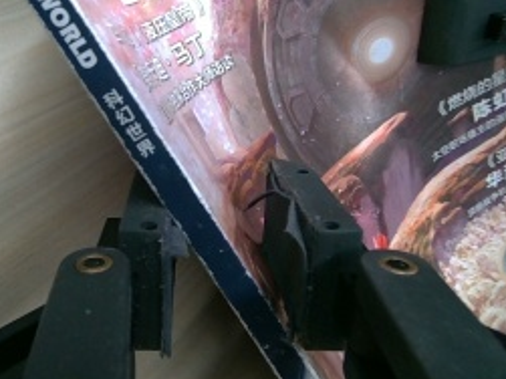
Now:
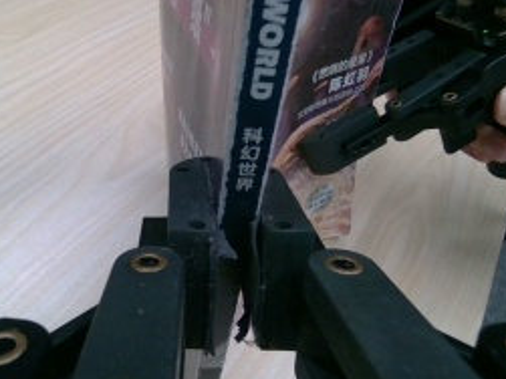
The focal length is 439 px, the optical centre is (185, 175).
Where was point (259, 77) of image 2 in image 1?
moved
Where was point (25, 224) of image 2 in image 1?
out of view
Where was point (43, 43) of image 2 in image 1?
out of view
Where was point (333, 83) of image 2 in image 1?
moved
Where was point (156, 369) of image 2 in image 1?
on the gripper
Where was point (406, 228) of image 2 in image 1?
hidden
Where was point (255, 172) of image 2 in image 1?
moved
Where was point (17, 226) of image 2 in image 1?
out of view
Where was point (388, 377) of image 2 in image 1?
on the gripper
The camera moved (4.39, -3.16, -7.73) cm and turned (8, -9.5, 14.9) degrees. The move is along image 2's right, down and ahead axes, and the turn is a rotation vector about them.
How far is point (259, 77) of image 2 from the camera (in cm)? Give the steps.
Same point in image 1: it moved, so can't triangulate
Depth by eye ≈ 6.6 cm
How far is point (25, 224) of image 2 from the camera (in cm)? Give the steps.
Same point in image 1: out of view, so can't triangulate
Depth by eye ≈ 26.7 cm
